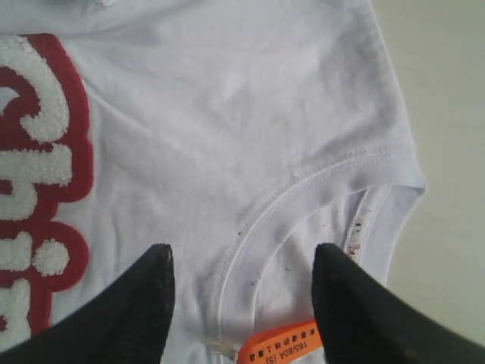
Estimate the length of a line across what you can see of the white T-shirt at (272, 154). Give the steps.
Actual size ~ 16.6 cm
Edges: (92, 186), (409, 130)
Apparent size = sqrt((409 - 92)**2 + (186 - 130)**2) = 322 px
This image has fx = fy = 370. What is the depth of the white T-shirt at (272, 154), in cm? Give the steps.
Distance = focal length * actual size / apparent size = 370 * 16.6 / 322 = 19.1 cm
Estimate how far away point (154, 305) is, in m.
0.097
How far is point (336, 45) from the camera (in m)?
0.190
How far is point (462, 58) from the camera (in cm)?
18.6
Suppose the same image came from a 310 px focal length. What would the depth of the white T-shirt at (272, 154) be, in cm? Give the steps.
Distance = focal length * actual size / apparent size = 310 * 16.6 / 322 = 16.0 cm
